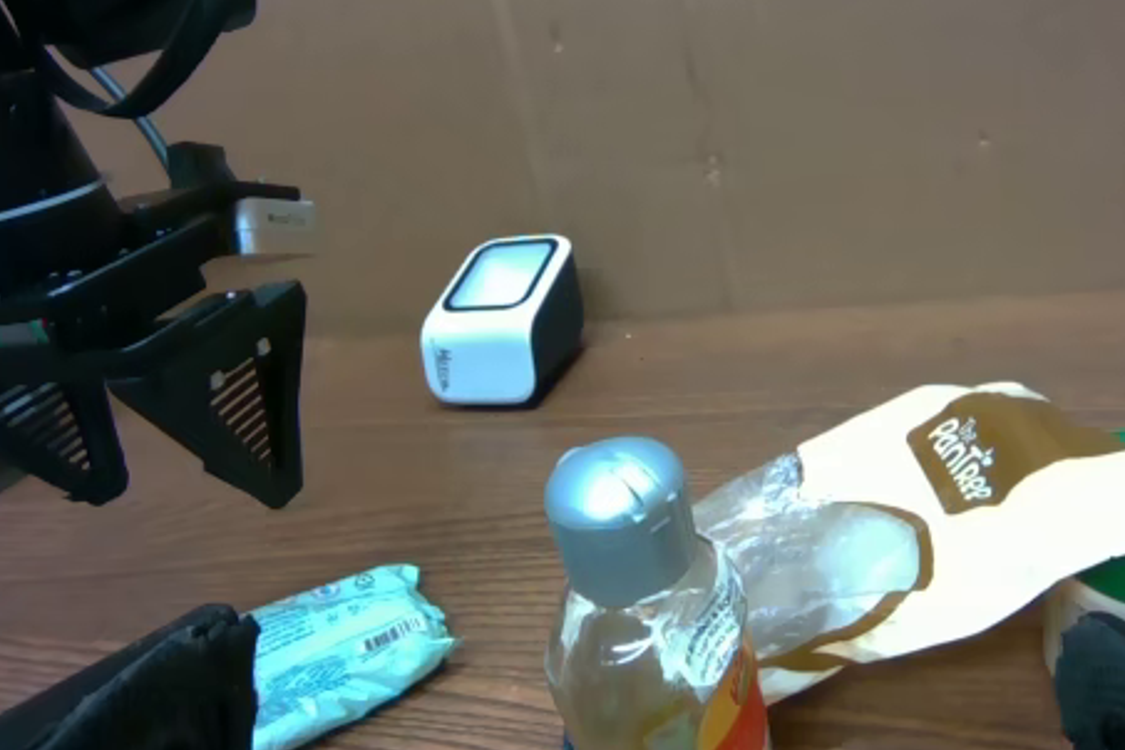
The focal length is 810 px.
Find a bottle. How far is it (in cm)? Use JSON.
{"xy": [651, 656], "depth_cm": 17.6}
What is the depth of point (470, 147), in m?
0.66
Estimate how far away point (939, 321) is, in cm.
57.1
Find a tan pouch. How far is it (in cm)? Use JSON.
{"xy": [962, 497], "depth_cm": 28.6}
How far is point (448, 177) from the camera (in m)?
0.67
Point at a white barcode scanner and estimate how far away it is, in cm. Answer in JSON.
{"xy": [502, 324], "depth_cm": 54.8}
